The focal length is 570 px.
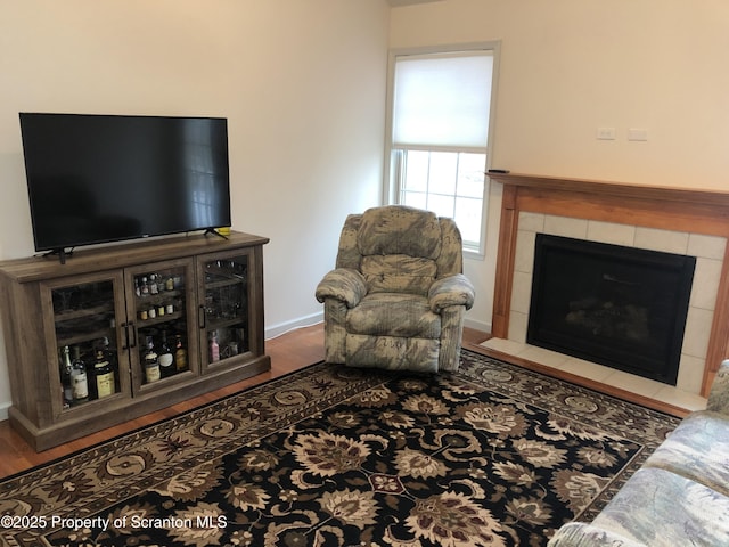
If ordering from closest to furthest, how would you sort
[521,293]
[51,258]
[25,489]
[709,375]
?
[25,489]
[51,258]
[709,375]
[521,293]

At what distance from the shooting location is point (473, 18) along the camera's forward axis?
419 centimetres

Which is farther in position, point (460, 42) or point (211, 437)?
point (460, 42)

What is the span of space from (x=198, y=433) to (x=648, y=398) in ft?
8.60

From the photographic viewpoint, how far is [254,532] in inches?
85.7

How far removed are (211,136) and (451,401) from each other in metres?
2.08

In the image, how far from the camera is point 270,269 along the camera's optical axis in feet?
13.7

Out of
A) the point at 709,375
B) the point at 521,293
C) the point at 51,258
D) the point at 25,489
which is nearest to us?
the point at 25,489

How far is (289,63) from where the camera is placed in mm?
3984

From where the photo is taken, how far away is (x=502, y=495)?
2.45 meters

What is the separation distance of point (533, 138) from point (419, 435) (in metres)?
2.29

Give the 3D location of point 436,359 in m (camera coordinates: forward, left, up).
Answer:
(3.45, -0.44, -0.52)

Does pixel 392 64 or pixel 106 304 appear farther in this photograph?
pixel 392 64

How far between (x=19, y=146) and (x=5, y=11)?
0.62 meters

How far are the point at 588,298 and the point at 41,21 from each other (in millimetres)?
3628

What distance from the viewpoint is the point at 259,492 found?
7.94ft

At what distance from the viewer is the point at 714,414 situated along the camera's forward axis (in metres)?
2.28

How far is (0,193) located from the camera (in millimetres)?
2791

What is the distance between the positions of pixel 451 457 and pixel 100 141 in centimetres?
232

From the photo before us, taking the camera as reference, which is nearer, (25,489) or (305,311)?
(25,489)

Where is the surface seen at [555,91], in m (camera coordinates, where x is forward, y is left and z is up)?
(3.85, -1.29, 1.23)

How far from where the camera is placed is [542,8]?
12.5 feet

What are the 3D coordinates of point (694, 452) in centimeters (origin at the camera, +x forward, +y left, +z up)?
(201, -117, -63)
